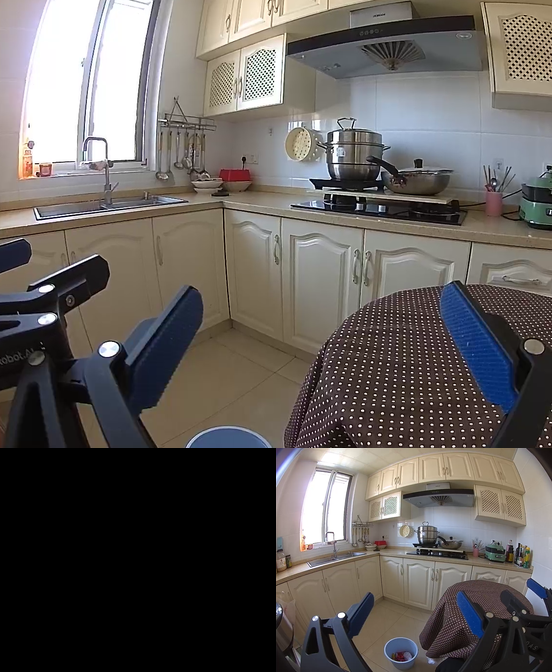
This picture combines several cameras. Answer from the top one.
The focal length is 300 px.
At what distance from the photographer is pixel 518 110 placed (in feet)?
3.314

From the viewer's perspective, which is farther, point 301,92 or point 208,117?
point 208,117

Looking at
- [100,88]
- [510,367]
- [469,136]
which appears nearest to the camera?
[510,367]

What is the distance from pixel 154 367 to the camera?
0.262 feet

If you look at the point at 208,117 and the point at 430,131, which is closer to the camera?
the point at 430,131

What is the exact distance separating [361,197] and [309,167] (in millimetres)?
739

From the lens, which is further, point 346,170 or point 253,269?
point 253,269

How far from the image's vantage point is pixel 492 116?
1115 mm

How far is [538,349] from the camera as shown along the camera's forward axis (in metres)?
0.056

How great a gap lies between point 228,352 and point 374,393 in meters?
1.355

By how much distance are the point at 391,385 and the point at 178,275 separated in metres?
1.277

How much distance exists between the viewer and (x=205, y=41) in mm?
1810

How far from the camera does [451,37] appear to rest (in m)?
0.839

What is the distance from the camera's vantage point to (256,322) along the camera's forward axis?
5.267ft

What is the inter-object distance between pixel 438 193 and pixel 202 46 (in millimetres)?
1825

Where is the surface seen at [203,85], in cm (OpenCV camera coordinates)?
(-56.6, -99.4, 199.4)

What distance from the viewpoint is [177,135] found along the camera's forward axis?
1.927 metres

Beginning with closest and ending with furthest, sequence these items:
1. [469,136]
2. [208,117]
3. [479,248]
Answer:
[479,248], [469,136], [208,117]

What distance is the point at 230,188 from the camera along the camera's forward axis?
6.842 ft

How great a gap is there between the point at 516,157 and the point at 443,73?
589 millimetres

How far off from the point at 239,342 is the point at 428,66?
1.825 meters

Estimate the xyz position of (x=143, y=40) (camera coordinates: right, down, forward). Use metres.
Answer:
(-0.999, -1.260, 1.684)

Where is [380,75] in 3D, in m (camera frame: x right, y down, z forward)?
(0.577, -0.849, 1.471)
